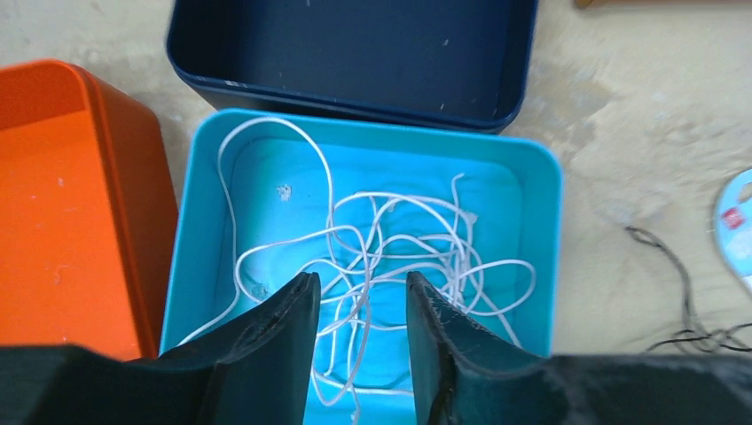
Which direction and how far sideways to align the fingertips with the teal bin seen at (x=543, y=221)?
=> Right 3.6 inches
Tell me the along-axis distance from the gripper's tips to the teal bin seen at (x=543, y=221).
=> Roughly 2.0 inches
